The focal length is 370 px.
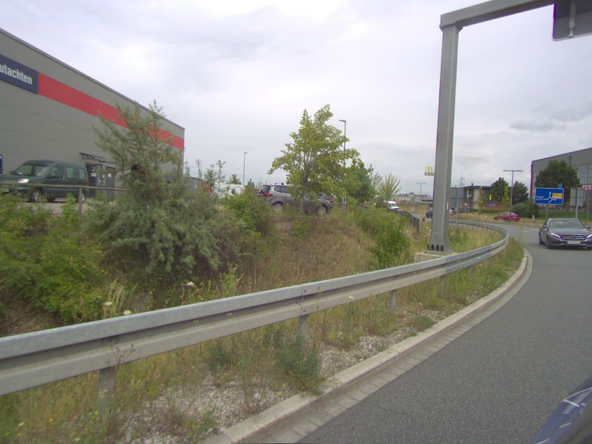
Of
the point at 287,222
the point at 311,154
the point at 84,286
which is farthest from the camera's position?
the point at 287,222

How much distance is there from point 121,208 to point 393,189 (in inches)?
1510

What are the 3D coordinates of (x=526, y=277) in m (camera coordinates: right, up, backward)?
(5.90, -1.36, -9.70)

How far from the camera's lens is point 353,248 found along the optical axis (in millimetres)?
15256

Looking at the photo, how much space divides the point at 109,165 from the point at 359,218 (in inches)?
478

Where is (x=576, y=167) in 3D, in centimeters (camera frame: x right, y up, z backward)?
(4569, 857, -6201)

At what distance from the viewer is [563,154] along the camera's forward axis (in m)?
73.6

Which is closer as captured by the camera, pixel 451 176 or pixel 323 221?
pixel 451 176

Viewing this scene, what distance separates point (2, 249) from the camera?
6.53 meters

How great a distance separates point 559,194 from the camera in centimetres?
5537

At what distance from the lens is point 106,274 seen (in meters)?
6.98

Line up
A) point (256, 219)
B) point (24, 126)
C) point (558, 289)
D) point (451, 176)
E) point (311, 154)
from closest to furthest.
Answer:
point (558, 289) < point (451, 176) < point (256, 219) < point (311, 154) < point (24, 126)

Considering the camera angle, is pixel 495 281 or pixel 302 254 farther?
pixel 302 254

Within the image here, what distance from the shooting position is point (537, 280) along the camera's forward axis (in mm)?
9107

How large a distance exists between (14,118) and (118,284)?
13.0m

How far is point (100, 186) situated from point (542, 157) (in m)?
92.6

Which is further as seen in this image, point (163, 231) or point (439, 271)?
point (163, 231)

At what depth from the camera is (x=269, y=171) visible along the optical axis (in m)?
14.8

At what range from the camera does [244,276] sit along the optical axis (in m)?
10.3

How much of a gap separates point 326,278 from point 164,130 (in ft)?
23.5

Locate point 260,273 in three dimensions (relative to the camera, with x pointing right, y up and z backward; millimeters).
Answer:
(-1119, -1532, -11431)

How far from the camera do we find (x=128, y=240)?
300 inches

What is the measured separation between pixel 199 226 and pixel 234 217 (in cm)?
214
